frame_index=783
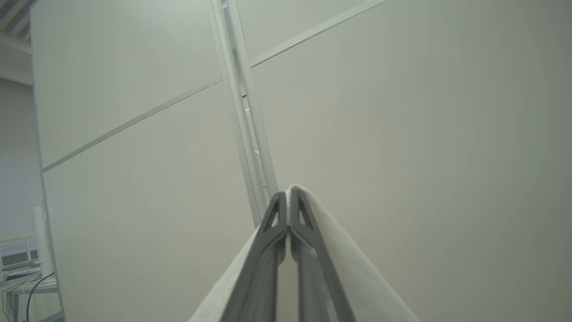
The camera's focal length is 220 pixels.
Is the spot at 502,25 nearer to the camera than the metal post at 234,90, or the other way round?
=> The spot at 502,25.
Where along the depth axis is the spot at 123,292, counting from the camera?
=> 628 millimeters.
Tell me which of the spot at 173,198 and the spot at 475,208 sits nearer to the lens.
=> The spot at 475,208.
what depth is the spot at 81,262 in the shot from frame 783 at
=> 688 millimeters.
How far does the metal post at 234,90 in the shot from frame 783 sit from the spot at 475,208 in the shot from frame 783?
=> 506 millimeters.
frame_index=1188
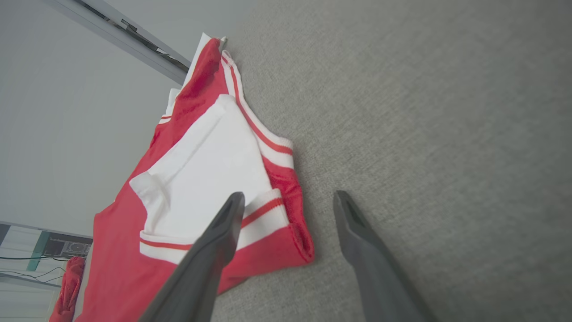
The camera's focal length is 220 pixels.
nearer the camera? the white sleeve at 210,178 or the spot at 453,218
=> The spot at 453,218.
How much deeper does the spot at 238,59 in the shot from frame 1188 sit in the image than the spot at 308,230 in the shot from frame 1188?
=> 117 millimeters.
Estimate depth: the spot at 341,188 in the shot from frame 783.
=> 428 millimeters.
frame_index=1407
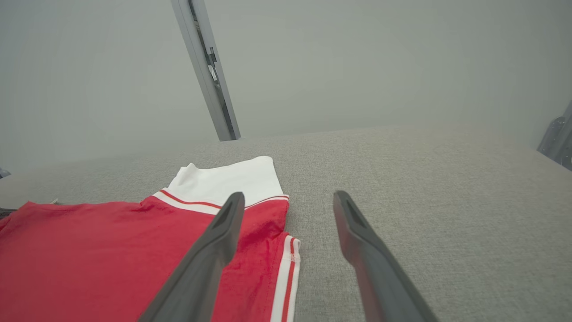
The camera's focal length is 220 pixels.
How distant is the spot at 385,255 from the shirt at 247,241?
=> 125 millimeters.
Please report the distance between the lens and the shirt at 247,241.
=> 175 millimeters.
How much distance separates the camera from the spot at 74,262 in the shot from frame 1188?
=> 452 millimeters.
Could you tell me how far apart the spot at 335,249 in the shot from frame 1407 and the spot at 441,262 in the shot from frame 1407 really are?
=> 77 millimeters.
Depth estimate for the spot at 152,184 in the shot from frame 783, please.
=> 576 millimeters.
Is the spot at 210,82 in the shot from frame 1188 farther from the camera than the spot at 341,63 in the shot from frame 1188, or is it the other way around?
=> The spot at 210,82 in the shot from frame 1188.
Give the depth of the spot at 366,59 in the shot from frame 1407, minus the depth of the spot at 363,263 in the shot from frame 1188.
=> 475 millimeters.
